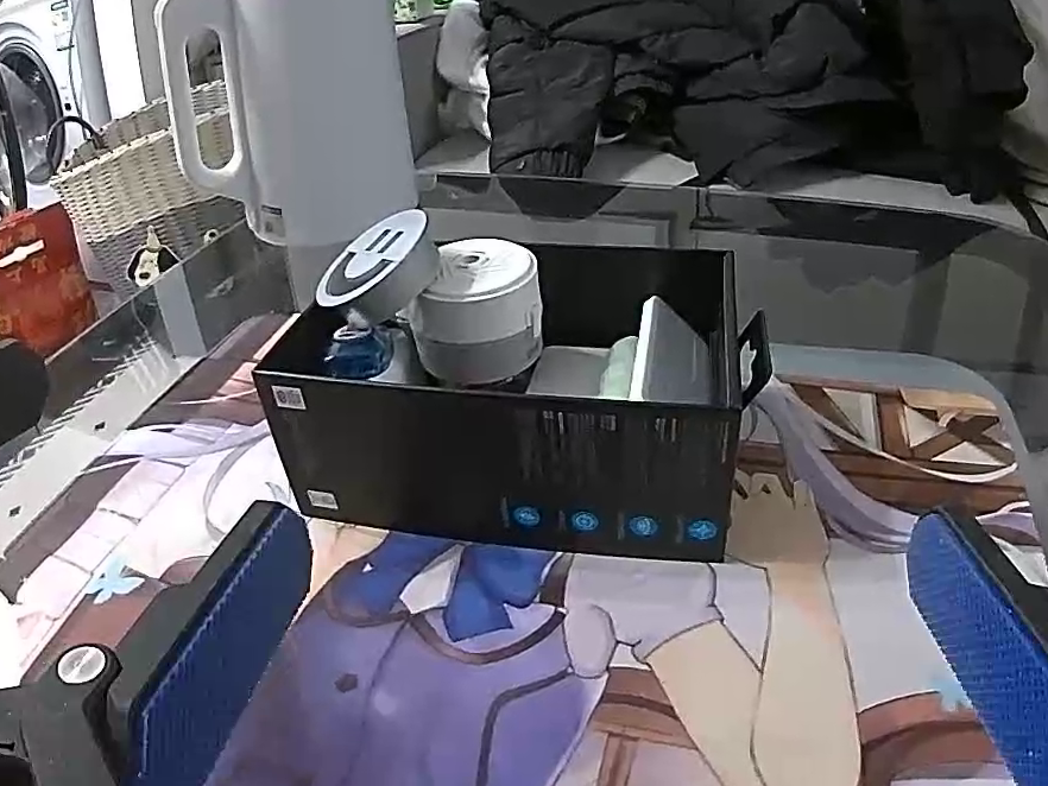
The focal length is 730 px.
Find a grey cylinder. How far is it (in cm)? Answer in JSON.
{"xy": [479, 317], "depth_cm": 28.4}
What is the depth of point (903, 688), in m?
0.201
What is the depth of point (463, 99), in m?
1.038
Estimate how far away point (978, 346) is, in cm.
38.8
